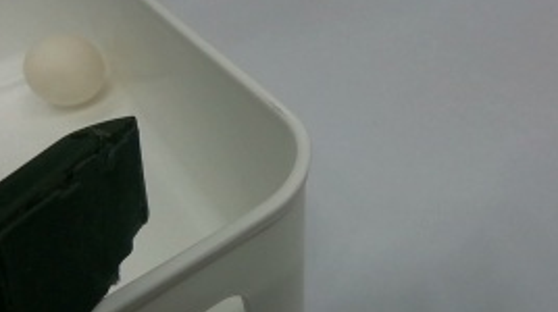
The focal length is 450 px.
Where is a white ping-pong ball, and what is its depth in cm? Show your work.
Location: (65, 69)
Edge pixels: (64, 36), (64, 105)
Size in the image = 105 - 36 = 69 px
Physical size ~ 4.0 cm
Depth = focal length * physical size / size in the image = 450 * 4.0 / 69 = 26.1 cm
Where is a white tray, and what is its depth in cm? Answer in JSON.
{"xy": [215, 261], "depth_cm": 8.3}
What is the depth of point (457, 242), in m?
0.191
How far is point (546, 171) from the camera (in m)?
0.220
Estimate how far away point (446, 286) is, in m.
0.176
